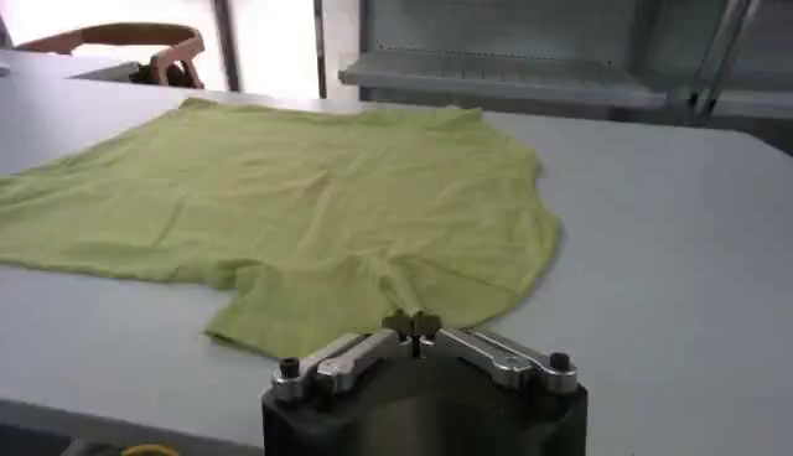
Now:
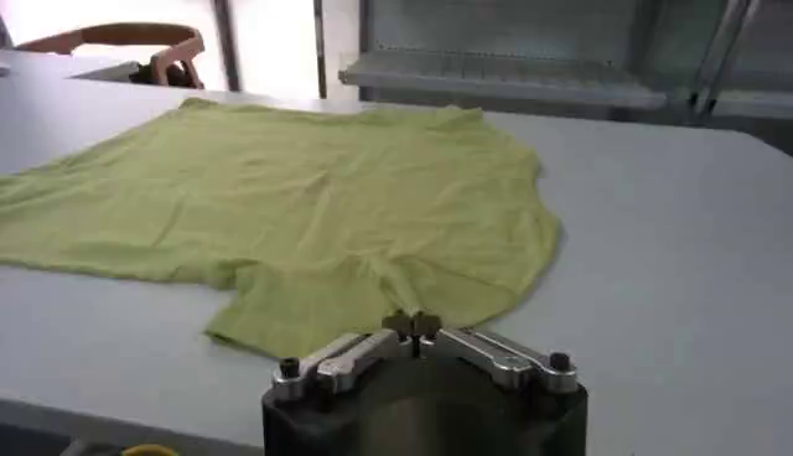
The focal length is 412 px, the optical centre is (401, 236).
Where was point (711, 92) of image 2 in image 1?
on the gripper
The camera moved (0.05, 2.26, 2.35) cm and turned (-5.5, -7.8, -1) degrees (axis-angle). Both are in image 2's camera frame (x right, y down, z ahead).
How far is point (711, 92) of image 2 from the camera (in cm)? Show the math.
Same point in image 1: it moves with the camera, so can't triangulate
Depth ≈ 88.4 cm
